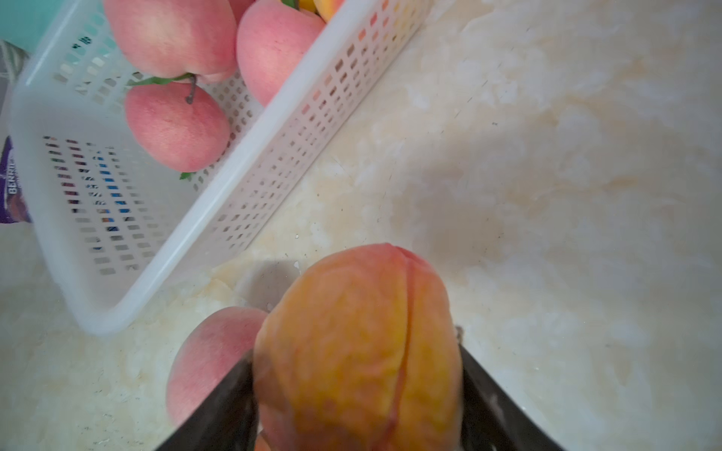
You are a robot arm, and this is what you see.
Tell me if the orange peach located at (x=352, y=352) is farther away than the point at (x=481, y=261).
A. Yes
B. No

B

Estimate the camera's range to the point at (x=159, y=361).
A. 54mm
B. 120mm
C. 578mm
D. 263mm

D

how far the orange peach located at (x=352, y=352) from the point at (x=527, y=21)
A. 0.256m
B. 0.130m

A

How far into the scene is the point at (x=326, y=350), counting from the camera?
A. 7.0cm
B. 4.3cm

A

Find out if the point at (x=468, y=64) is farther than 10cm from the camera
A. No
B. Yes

B

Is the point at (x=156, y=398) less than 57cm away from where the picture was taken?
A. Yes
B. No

A

